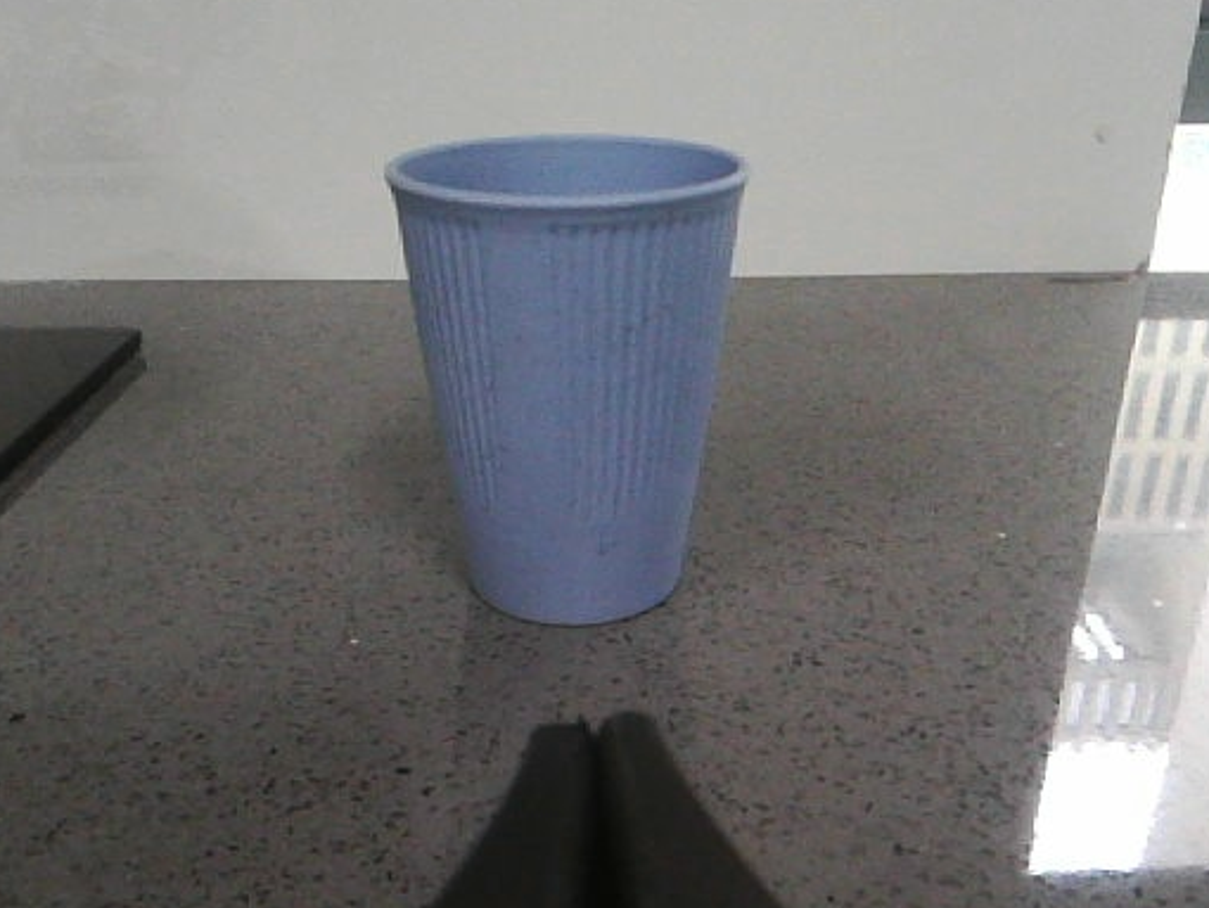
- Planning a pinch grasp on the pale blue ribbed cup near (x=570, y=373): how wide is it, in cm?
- 6.5 centimeters
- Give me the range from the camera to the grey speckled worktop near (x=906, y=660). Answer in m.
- 0.276 meters
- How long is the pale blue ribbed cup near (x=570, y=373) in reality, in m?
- 0.124 meters
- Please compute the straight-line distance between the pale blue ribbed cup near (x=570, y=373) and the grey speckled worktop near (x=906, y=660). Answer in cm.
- 10.7 centimeters
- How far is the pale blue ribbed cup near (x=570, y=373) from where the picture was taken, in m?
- 0.243 meters
